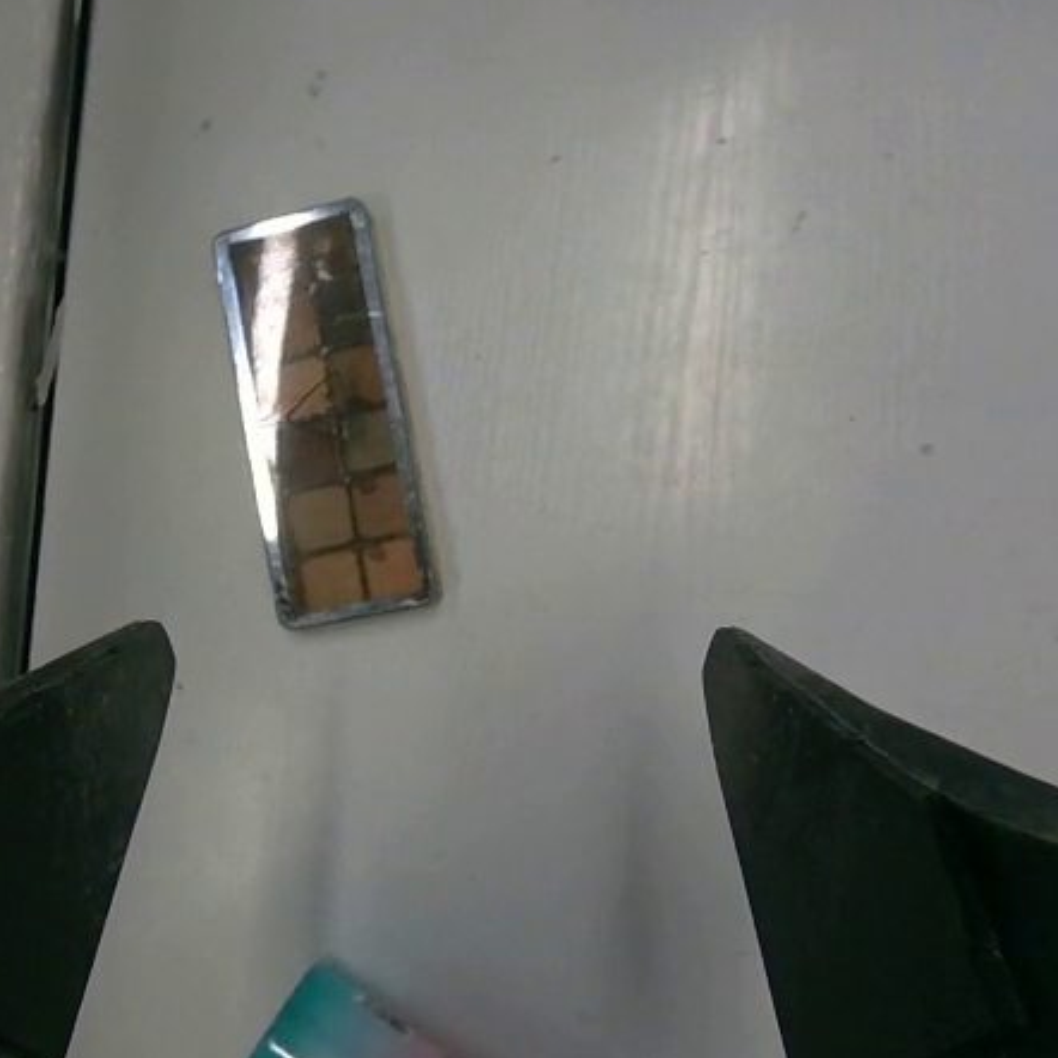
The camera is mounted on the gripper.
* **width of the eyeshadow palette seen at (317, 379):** 5.3 cm
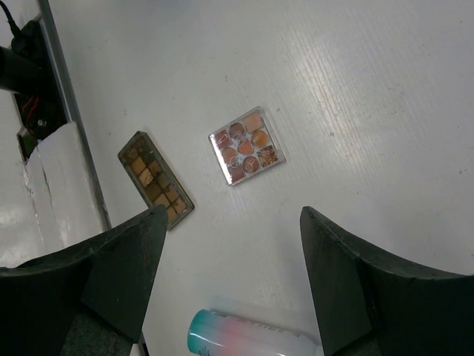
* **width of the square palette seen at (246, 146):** 7.1 cm
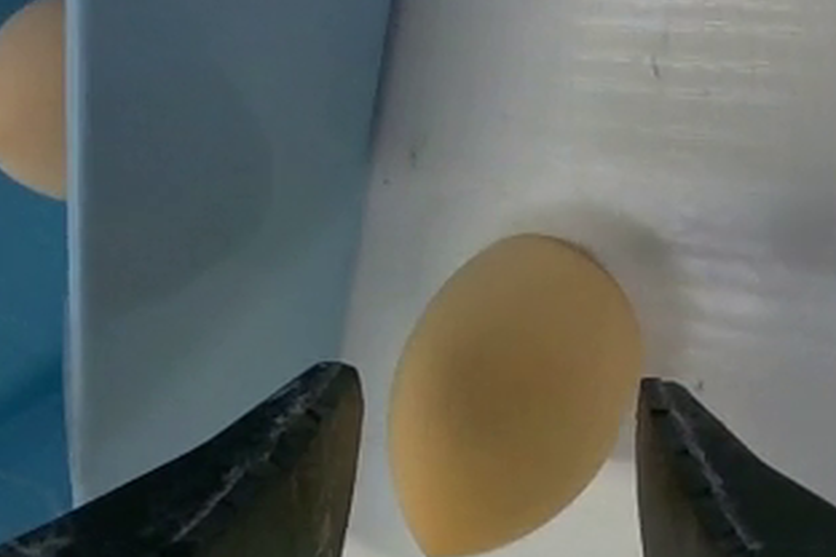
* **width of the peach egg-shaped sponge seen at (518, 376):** 3.7 cm
